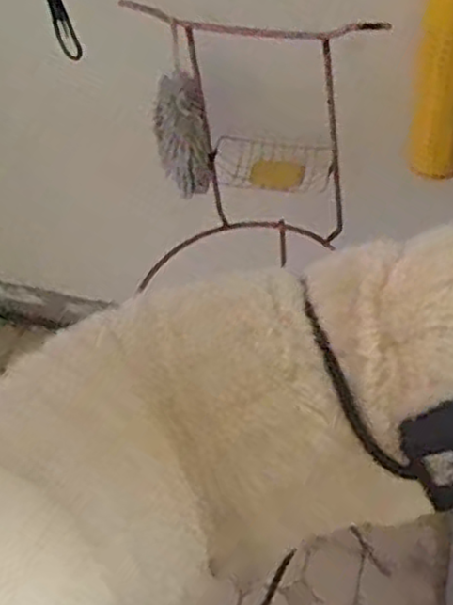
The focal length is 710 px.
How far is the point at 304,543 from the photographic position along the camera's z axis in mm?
1419

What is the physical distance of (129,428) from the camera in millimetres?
292

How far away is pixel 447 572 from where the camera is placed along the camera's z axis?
1360 mm

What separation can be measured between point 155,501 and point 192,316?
75mm

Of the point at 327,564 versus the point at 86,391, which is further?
the point at 327,564

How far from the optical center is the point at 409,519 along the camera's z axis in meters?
1.399

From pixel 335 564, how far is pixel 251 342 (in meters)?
1.230

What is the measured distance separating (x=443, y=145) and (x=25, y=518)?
2.592 feet

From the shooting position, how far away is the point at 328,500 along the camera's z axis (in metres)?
1.451

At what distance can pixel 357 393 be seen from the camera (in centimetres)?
27.1

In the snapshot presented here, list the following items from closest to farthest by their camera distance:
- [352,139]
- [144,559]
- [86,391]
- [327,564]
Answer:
[144,559]
[86,391]
[352,139]
[327,564]

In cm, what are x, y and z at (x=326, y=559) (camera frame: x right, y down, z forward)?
(19.1, 46.7, 142.2)

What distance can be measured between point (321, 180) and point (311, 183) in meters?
0.016

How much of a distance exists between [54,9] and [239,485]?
0.779 meters

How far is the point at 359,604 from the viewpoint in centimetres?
139.2

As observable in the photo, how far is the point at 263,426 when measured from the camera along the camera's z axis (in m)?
0.290

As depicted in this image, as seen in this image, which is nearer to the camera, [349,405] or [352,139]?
[349,405]

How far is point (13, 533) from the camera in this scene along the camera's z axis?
0.240 m

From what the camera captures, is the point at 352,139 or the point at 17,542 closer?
the point at 17,542

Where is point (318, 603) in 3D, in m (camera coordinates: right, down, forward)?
(0.172, 0.535, 1.404)

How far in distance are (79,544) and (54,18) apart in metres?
0.814

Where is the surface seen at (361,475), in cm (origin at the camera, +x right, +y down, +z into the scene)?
(26.5, 32.7, 144.4)

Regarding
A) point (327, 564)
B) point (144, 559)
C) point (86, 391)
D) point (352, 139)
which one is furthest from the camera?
point (327, 564)
